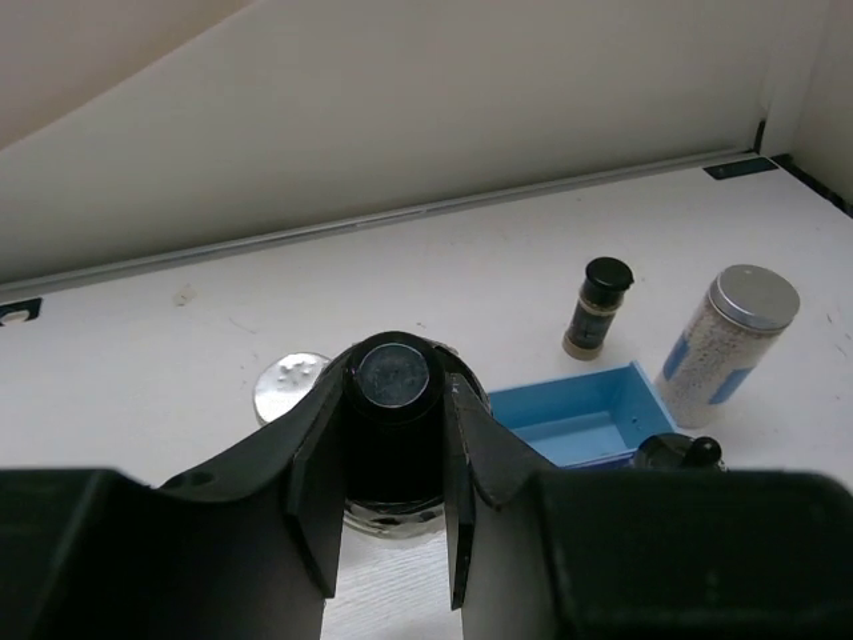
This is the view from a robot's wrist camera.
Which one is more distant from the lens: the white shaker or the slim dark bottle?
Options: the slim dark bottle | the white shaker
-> the slim dark bottle
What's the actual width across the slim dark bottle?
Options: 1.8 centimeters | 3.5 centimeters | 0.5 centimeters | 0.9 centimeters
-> 3.5 centimeters
